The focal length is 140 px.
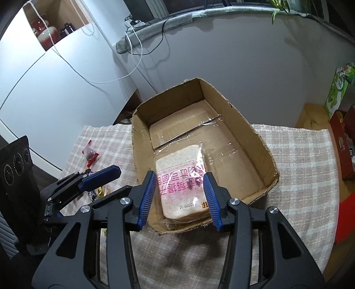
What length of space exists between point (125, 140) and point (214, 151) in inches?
9.01

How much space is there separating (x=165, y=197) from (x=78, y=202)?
0.978ft

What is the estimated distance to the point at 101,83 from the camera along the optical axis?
1.784ft

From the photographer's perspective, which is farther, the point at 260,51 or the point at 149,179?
the point at 260,51

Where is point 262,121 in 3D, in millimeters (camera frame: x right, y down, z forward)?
(472, -106, 663)

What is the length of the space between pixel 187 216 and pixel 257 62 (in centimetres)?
57.7

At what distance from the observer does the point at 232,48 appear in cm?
41.6

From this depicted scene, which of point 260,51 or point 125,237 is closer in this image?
point 125,237

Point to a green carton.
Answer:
(337, 89)

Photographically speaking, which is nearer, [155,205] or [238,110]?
[155,205]

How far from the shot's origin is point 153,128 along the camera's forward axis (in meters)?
0.32

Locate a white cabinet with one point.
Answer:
(56, 89)

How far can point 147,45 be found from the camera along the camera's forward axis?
51.0 centimetres

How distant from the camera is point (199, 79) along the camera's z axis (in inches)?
10.68

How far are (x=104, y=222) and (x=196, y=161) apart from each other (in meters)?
0.15

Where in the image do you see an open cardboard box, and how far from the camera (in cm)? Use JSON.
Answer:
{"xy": [168, 104], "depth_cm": 30.7}

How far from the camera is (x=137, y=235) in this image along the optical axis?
0.627 feet

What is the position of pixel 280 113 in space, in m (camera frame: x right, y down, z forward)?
(0.539, -0.142, 0.568)

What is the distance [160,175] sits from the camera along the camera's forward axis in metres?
0.19

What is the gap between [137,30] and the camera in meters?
0.46

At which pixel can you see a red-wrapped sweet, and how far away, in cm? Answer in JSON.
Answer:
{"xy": [91, 153], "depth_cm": 32.7}
